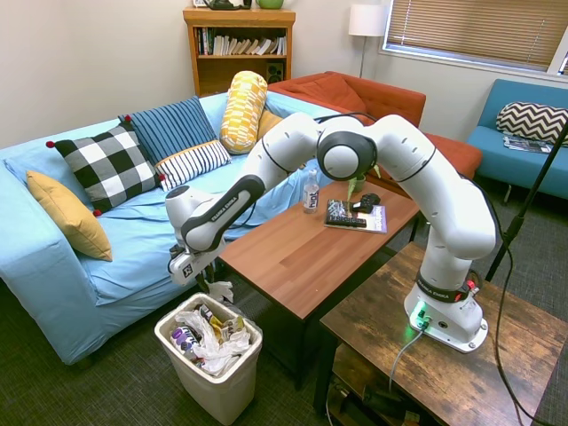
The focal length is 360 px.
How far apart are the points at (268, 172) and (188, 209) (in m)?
0.26
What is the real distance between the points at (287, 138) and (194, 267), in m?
0.47
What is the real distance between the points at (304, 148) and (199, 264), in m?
0.48
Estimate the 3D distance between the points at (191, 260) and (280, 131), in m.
0.46
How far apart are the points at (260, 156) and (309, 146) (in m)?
0.11
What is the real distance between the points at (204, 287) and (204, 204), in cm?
30.4
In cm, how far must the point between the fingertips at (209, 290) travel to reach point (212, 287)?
1.7
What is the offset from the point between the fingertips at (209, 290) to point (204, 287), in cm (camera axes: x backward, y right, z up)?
2.6, -0.8, 1.4
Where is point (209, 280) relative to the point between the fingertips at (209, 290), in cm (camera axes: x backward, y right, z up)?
2.1, 0.7, 3.7
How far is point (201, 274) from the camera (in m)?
1.05
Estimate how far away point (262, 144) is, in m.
0.81
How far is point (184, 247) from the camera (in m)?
0.98
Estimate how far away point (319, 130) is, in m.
0.78
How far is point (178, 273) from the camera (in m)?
0.96
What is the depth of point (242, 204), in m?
0.81
